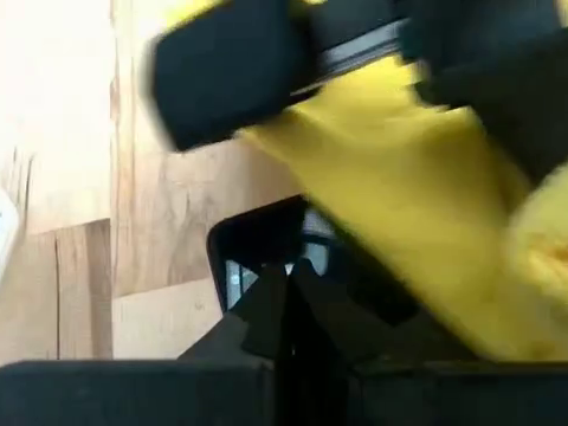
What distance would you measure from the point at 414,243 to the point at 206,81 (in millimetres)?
86

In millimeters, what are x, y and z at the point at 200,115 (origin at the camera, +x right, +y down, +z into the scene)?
(-19, -22, 86)

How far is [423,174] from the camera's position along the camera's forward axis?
0.139 meters

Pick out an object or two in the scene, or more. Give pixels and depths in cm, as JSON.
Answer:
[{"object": "cloth", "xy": [418, 188], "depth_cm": 13.8}]

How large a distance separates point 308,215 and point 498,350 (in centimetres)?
7.2

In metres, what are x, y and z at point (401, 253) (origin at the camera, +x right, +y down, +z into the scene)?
(0.039, 0.014, 0.130)

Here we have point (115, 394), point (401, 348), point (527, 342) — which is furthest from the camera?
point (527, 342)

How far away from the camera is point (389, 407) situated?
0.048 metres

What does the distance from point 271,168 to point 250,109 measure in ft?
0.237

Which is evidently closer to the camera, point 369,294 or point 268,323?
point 268,323

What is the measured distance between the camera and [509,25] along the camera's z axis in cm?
7.3

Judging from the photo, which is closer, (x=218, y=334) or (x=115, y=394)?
(x=115, y=394)

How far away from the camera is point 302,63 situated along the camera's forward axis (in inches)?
3.13

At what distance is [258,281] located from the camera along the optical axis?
3.60 inches

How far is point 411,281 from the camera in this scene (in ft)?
0.416

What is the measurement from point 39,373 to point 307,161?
0.397 feet

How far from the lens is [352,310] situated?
77mm

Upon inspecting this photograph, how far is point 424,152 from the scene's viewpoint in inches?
5.58
